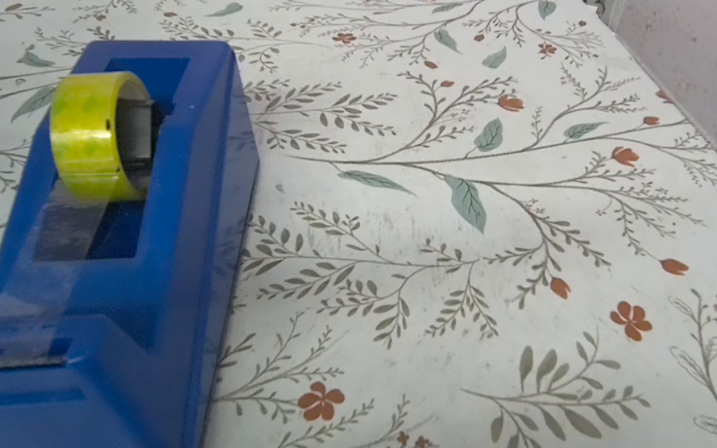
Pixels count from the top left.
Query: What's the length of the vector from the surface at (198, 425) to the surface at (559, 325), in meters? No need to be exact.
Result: 0.14 meters
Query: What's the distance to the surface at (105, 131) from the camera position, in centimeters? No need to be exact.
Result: 19 centimeters
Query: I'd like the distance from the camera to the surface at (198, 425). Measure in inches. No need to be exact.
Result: 7 inches
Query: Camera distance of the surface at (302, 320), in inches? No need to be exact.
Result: 9 inches
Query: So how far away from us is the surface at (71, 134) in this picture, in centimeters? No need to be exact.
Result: 19 centimeters
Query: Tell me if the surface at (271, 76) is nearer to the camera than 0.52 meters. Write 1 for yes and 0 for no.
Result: 1
